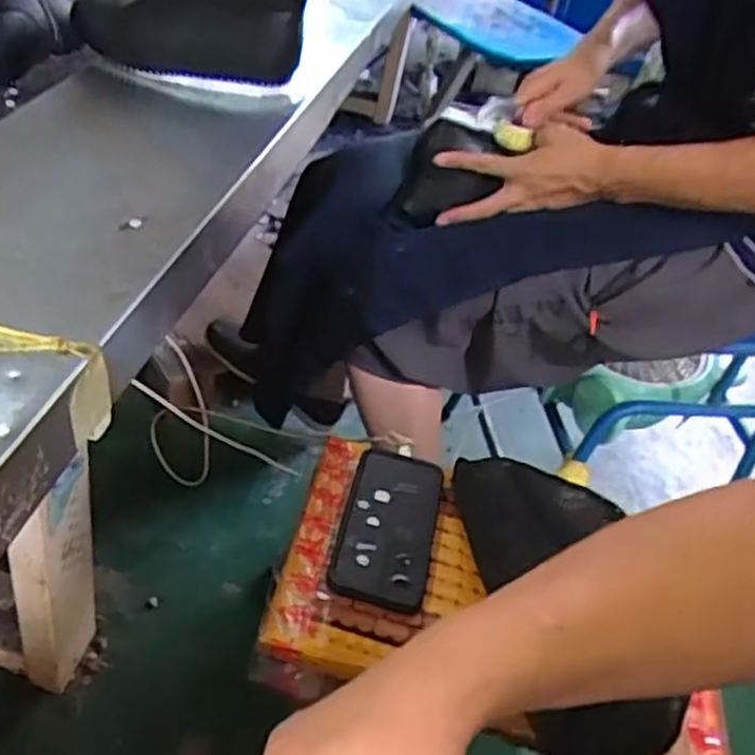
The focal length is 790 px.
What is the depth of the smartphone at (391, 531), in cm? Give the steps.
Edge pixels: (410, 457), (370, 603)
Real size across the line of sight ≈ 13.6 cm
Size in pixels = √((410 - 370)² + (603 - 457)²) = 151 px
Depth = focal length · real size / size in pixels = 790 · 13.6 / 151 = 71.2 cm
